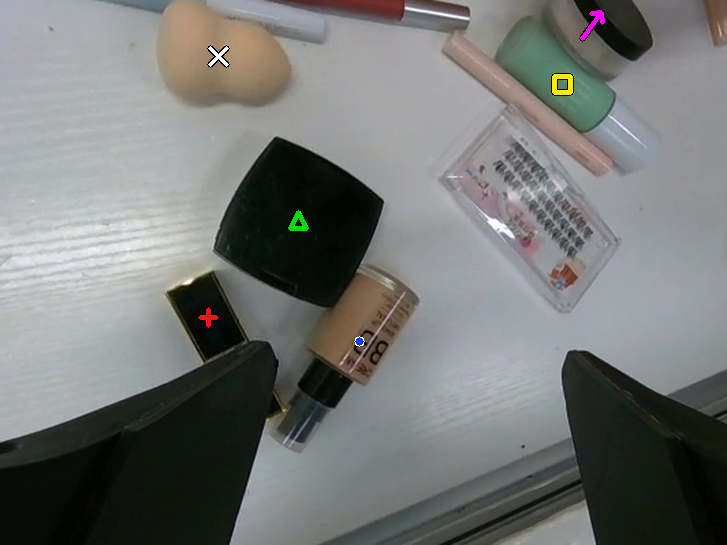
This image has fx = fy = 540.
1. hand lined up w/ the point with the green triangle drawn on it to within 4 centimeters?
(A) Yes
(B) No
(B)
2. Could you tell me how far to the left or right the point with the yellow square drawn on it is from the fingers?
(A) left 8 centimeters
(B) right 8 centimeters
(B)
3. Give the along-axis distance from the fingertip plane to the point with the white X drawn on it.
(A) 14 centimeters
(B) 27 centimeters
(A)
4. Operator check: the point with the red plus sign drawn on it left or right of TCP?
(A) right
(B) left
(B)
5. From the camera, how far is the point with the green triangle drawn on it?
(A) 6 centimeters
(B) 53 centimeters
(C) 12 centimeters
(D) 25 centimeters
(D)
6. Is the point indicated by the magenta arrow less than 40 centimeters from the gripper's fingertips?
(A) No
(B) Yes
(B)
